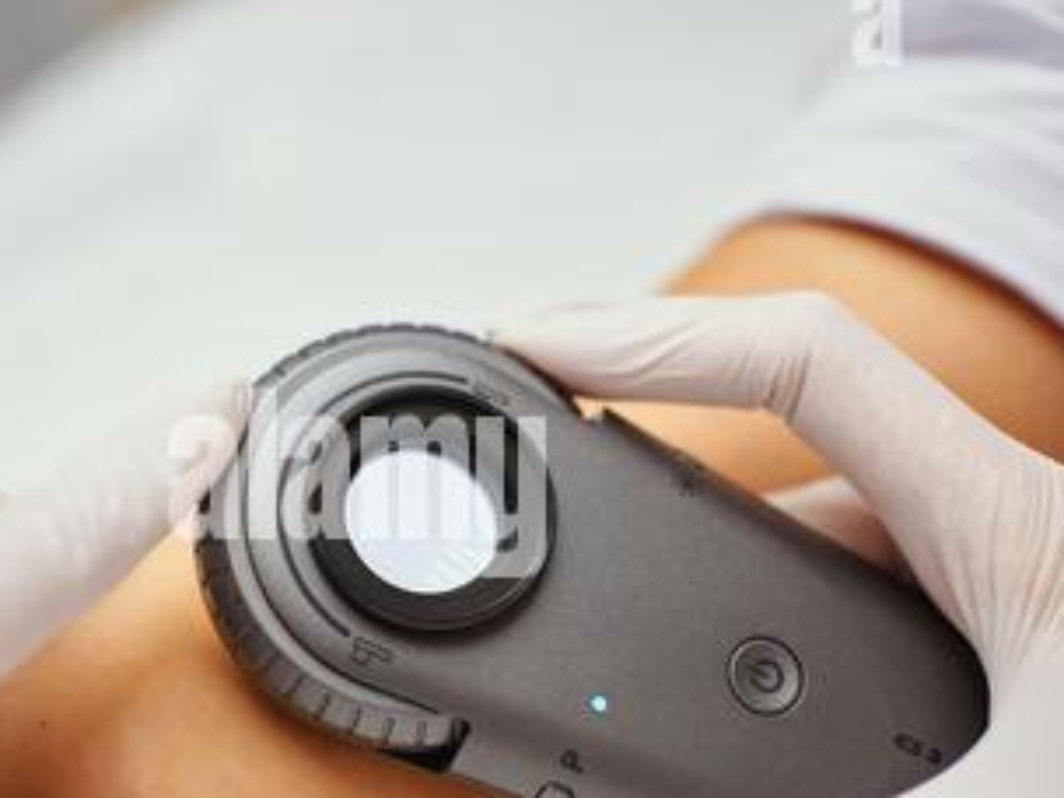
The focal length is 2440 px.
Check whether the width of the handheld dermatoscope device at x=561, y=600 is under 90mm. Write 1 for yes and 0 for no.

1

How long is the handheld dermatoscope device at x=561, y=600 please?

Approximately 112mm

